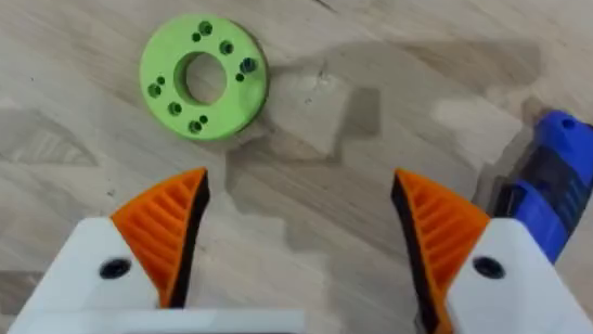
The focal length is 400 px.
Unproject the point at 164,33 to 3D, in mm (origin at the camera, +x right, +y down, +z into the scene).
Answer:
(-90, -91, 267)

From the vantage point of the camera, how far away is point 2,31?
0.951 ft

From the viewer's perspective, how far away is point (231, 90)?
27.2 cm

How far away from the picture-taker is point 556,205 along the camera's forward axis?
259 millimetres

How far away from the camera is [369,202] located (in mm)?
303

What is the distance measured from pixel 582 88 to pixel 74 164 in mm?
378

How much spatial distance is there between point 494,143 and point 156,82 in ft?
0.80

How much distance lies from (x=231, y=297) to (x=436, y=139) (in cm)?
20.6

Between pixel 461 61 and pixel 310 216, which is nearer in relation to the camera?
pixel 461 61

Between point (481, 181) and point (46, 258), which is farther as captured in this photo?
point (46, 258)

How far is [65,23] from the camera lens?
0.28m

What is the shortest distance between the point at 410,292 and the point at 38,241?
309mm

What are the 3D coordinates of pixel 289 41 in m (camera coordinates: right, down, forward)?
(-0.005, -0.088, 0.277)

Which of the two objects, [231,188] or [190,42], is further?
[231,188]

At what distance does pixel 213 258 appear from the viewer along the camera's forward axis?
0.32 metres

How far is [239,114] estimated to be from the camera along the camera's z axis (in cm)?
27.6

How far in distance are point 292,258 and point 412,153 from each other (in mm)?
124

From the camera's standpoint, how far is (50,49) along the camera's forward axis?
0.29 metres

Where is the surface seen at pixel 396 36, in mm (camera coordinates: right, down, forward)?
(69, -90, 271)

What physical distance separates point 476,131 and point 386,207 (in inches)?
3.32

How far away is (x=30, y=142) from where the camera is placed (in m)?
0.31
